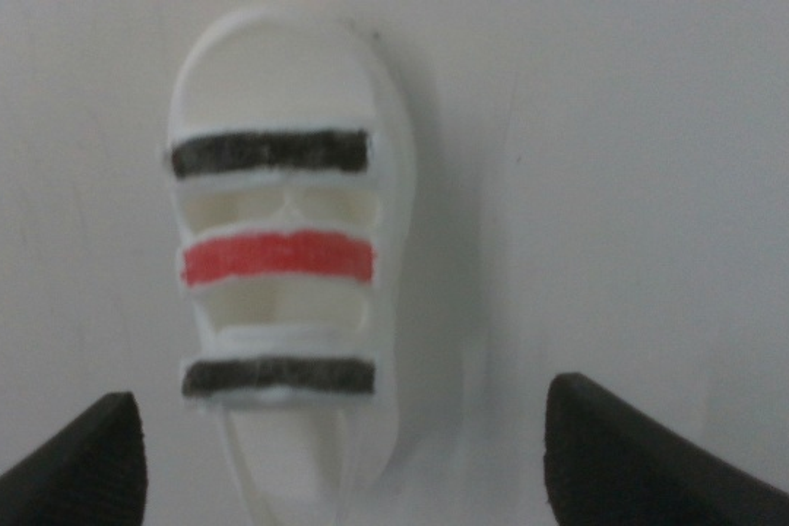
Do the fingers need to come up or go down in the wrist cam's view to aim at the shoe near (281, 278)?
For the jaws to point directly at the shoe near (281, 278), the camera frame direction is up.
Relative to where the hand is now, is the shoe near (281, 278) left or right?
Compared with the jaws, the shoe near (281, 278) is off to the left.
